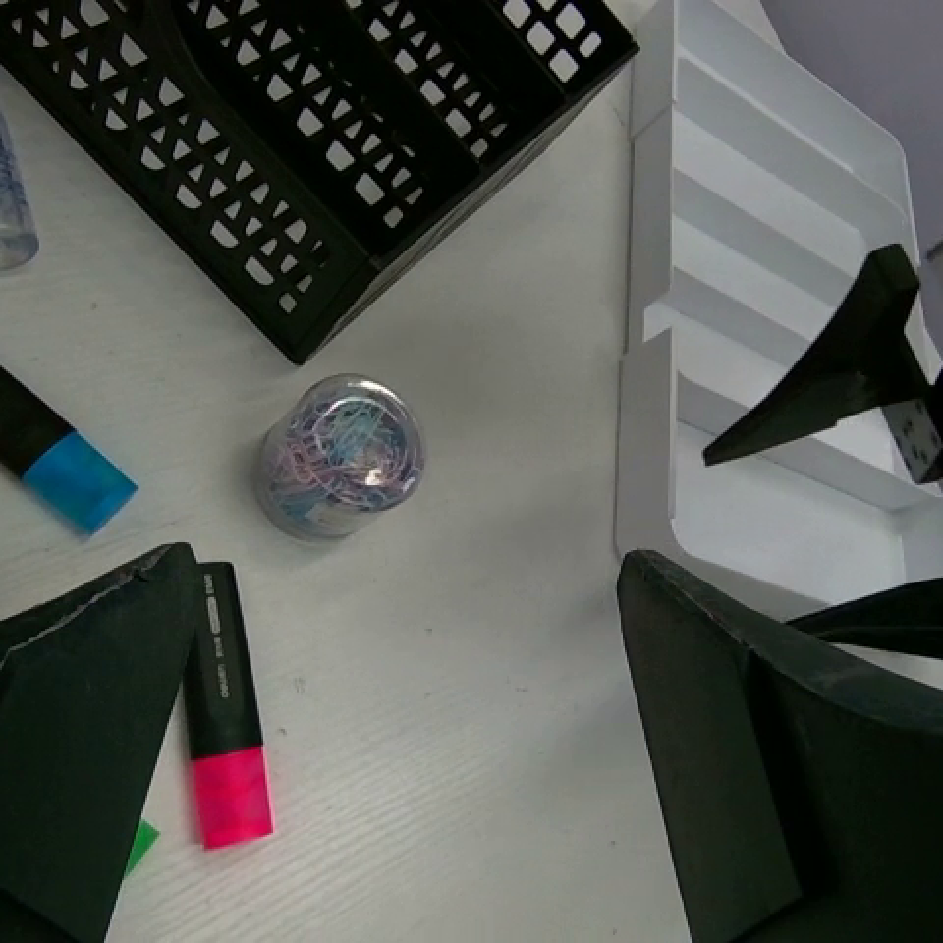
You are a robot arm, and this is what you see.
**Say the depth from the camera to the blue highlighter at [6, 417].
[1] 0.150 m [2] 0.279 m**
2

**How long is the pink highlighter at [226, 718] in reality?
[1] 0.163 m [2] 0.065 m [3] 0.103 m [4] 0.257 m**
3

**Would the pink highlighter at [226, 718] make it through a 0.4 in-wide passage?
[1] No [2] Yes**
1

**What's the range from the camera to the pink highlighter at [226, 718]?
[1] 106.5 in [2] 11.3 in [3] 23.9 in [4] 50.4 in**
2

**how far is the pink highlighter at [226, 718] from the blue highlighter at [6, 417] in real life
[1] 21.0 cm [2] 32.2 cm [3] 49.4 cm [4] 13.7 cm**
4

